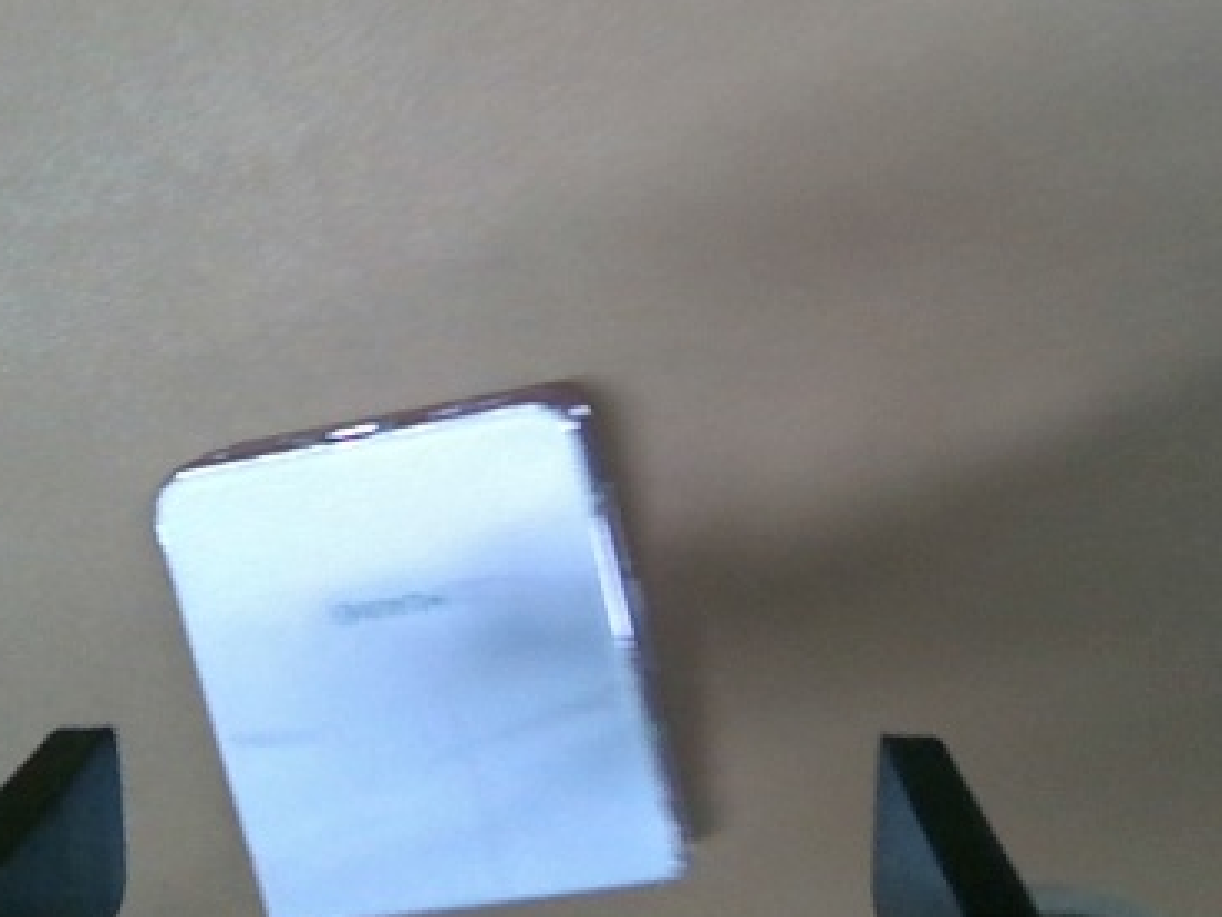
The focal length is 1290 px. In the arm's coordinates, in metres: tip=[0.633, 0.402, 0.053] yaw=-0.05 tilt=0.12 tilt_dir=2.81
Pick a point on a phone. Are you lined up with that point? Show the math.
Phone: at (426, 662)
Going straight down, the gripper lands at: (558, 645)
Gap right in the picture ≈ -0.022 m
Gap up in the picture ≈ -0.004 m
Picture right, in the arm's axes = (cos(yaw), sin(yaw)) = (cos(-0.05), sin(-0.05)) = (0.999, -0.050)
Picture up, in the arm's axes = (-sin(yaw), cos(yaw)) = (0.050, 0.999)
Move = gap right × picture right + gap up × picture up = -0.022 × (0.999, -0.050) + (-0.004) × (0.050, 0.999) = (-0.022, -0.003) m
Goal = tip + move = (0.633, 0.402) + (-0.022, -0.003) = (0.611, 0.399) m
Length of the move = √((-0.022)² + (-0.003)²) = 0.022 m
Lined up (within 0.02 m)? 0.022 ≥ 0.02, so no
